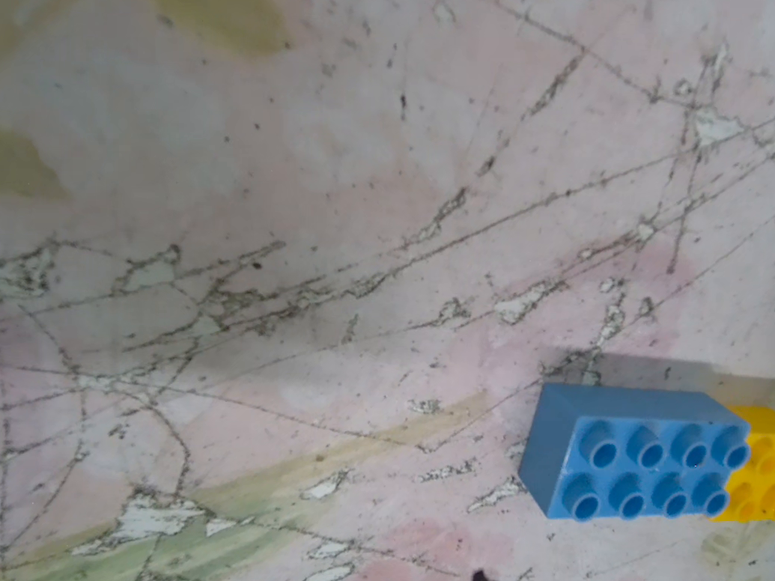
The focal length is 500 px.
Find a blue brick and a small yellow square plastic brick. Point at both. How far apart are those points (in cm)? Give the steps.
Blue brick: at (630, 453), depth: about 13.8 cm
Small yellow square plastic brick: at (759, 487), depth: about 16.3 cm
Gap across the image: about 5.4 cm
Depth gap = 16.3 - 13.8 = 2.5 cm
Straight-line distance = sqrt(gap across the image^2 + depth gap^2) = sqrt(5.4^2 + 2.5^2) = 6.0 cm
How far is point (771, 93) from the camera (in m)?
0.137
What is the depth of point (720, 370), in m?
0.168
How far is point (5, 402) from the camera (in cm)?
10.9
